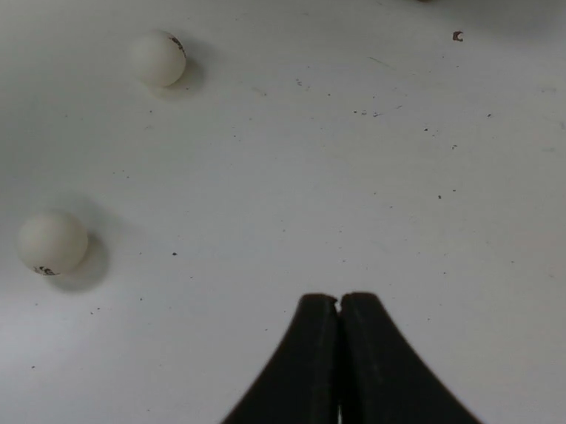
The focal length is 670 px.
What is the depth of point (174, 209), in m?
0.450
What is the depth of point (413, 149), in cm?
46.7
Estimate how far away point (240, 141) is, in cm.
47.3
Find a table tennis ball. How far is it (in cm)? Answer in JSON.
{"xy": [53, 234], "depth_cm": 40.6}
